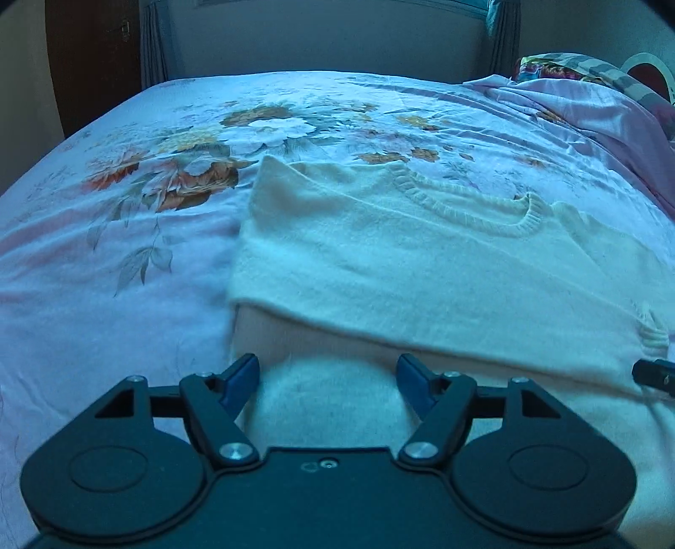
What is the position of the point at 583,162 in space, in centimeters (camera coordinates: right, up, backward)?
(50.7, 24.6, -43.6)

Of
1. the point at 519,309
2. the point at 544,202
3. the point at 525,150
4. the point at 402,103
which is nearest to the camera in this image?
the point at 519,309

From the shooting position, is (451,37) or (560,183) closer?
(560,183)

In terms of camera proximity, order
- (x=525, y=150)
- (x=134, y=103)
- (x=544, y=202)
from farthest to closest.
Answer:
(x=134, y=103) → (x=525, y=150) → (x=544, y=202)

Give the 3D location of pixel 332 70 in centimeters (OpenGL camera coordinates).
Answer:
(1.4, 115.2, -139.5)

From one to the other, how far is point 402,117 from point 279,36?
4.452ft

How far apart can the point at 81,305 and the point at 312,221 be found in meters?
0.195

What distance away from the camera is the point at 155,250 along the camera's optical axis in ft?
0.741

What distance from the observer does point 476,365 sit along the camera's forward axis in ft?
0.509

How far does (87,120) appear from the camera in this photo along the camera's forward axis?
145.1 centimetres

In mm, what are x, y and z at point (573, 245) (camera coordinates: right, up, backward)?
(249, 41, -247)

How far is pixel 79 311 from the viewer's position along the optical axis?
180mm

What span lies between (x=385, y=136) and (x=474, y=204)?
0.180 meters

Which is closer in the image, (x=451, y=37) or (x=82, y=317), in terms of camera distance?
(x=82, y=317)

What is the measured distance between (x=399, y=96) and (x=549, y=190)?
1.421ft

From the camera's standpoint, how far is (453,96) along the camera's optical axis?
2.040 feet

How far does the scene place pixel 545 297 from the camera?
0.193 metres

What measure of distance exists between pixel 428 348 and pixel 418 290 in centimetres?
4.3

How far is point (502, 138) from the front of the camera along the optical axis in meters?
0.456

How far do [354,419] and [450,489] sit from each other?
0.298ft

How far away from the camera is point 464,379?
9.6 cm

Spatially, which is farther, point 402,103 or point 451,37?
point 451,37

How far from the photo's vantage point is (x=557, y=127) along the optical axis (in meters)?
0.559
